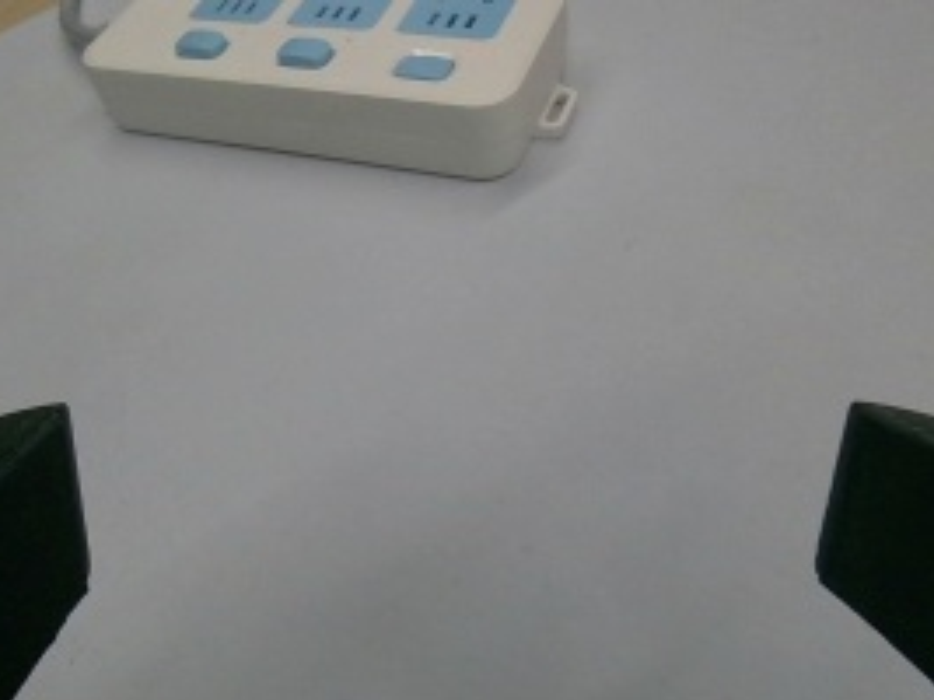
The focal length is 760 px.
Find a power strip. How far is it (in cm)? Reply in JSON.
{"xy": [327, 78], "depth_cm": 23.9}
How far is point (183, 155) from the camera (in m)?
0.28
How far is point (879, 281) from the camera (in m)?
0.20
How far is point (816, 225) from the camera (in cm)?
21.0
